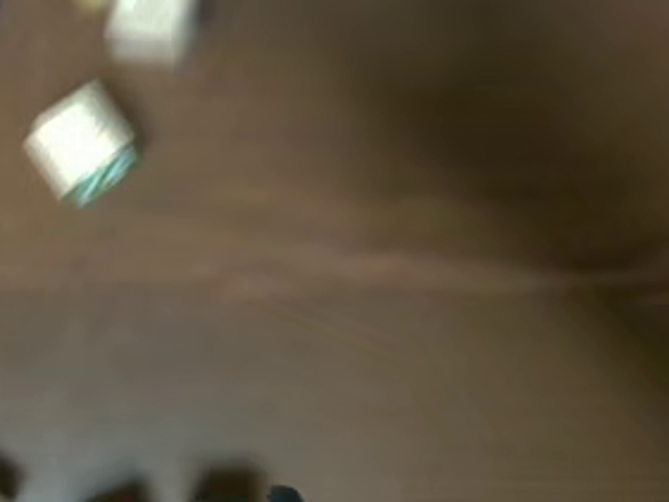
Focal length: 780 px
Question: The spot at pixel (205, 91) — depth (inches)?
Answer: Roughly 14.3in from the viewpoint.

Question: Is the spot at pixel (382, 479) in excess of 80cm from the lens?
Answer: No

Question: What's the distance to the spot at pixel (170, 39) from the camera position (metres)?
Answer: Roughly 0.335m from the viewpoint.

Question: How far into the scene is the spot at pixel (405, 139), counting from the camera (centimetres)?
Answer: Maybe 37.2cm.

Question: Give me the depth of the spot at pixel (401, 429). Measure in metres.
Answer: About 0.345m from the camera.

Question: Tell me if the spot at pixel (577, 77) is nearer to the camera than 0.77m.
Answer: Yes

